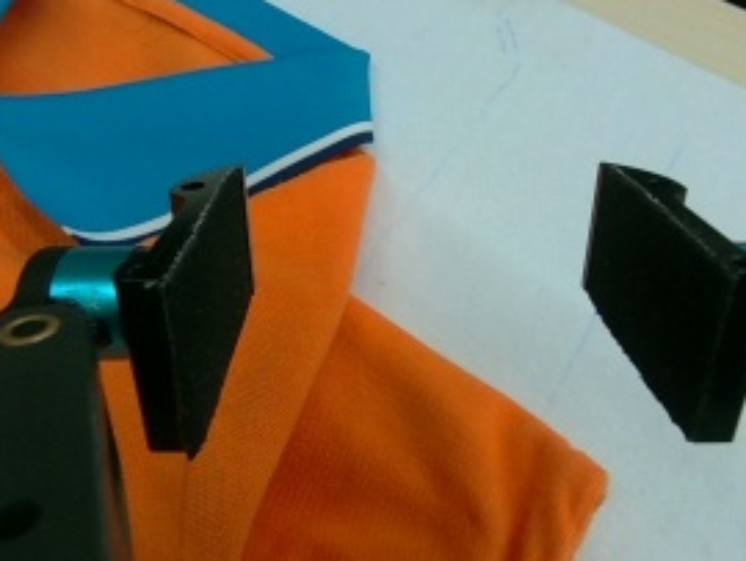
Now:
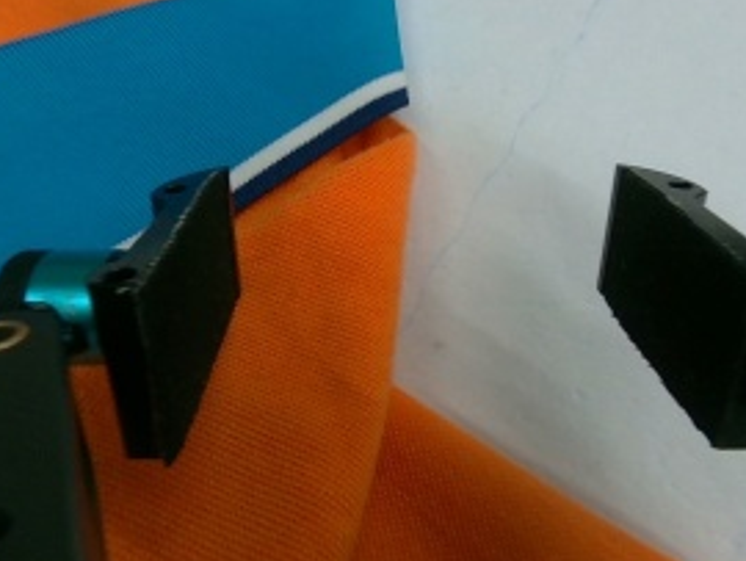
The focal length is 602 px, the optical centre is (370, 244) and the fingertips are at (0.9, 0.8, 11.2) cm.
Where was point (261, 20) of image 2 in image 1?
[283, 85]
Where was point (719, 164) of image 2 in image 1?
[562, 194]
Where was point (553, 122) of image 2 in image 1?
[463, 162]
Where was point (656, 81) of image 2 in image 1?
[529, 142]
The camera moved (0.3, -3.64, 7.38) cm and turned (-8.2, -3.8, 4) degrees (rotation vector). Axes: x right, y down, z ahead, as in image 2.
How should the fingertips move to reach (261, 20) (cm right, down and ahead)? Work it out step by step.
Same point in image 1: (283, 85)
Lens distortion: small
Without the rotation = (283, 85) rotated by (8.2, 3.8, -4) degrees = (306, -4)
Parallax in x = 306 - 261 = 45 px
Pixels from centre = 306 - 370 = -64 px
Depth = (focal length × move right - pixels from centre × move ahead) / parallax = (602 × 0.3 - (-64) × 7.38) / 45 = (180.6 - (-472.32)) / 45 = 652.92 / 45 = 14.5 cm
Right of the camera = (x - centre x) × depth / focal length = (261 - 370) × 14.5 / 602 = -2.6 cm
Down from the camera = (y - centre y) × depth / focal length = (20 - 244) × 14.5 / 602 = -5.4 cm
From the fingertips = (right, down, depth) - fingertips = (-2.6, -5.4, 14.5) - (0.9, 0.8, 11.2) = (-3.5, -6.2, 3.3) cm
If I closed now, would that point be between the fingertips? no
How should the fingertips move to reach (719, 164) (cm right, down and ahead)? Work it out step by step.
Same point in image 1: (562, 194)
Lens distortion: small
Without the rotation = (562, 194) rotated by (8.2, 3.8, -4) degrees = (605, 88)
Parallax in x = 605 - 719 = -114 px
Pixels from centre = 605 - 370 = 235 px
Depth = (focal length × move right - pixels from centre × move ahead) / parallax = (602 × 0.3 - 235 × 7.38) / (-114) = (180.6 - 1734.3) / (-114) = -1553.7 / (-114) = 13.6 cm
Right of the camera = (x - centre x) × depth / focal length = (719 - 370) × 13.6 / 602 = 7.9 cm
Down from the camera = (y - centre y) × depth / focal length = (164 - 244) × 13.6 / 602 = -1.8 cm
From the fingertips = (right, down, depth) - fingertips = (7.9, -1.8, 13.6) - (0.9, 0.8, 11.2) = (7.0, -2.6, 2.4) cm
If I closed now, would that point be between the fingertips? no
